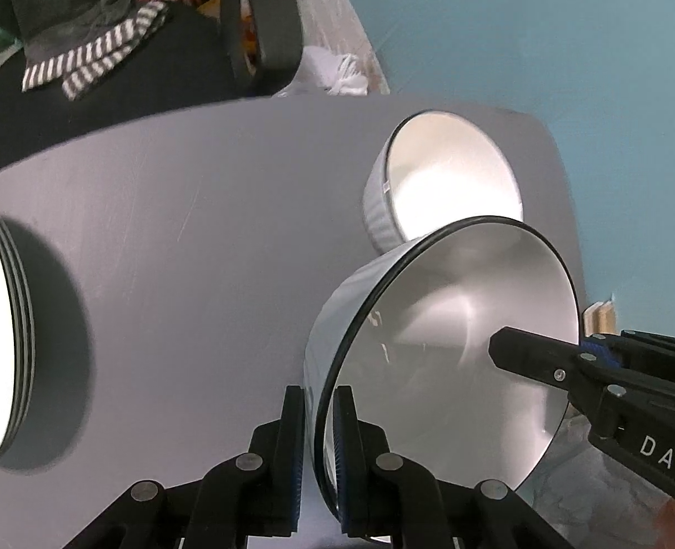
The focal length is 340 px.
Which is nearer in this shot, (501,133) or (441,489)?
(441,489)

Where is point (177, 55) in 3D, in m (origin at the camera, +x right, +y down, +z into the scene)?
(-0.227, -0.331, 0.388)

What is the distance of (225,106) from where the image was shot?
20.1 cm

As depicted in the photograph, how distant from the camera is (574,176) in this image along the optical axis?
0.31 metres

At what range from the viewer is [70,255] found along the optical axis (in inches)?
6.39

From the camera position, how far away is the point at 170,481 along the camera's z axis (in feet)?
0.57

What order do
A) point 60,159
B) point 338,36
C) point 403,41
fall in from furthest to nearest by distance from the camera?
1. point 338,36
2. point 403,41
3. point 60,159

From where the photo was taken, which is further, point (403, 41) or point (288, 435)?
point (403, 41)

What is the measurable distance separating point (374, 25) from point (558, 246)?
0.55 meters

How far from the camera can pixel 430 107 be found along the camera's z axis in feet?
0.85

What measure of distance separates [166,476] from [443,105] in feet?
1.18

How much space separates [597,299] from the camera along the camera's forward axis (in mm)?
310

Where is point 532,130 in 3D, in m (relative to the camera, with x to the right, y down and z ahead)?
(0.219, -0.165, 0.313)

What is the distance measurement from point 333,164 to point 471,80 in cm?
33.8

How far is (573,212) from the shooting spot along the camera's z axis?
32.5 centimetres

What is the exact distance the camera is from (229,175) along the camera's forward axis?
201 millimetres

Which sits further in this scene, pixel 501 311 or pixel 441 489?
pixel 501 311

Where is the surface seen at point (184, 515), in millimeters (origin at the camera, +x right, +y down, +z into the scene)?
(-32, 50, 53)

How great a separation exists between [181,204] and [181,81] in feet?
1.10

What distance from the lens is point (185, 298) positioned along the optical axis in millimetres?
188

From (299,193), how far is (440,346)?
13.2 cm

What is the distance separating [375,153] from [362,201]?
0.129 ft

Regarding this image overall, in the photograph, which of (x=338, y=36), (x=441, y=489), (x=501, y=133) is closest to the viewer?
(x=441, y=489)
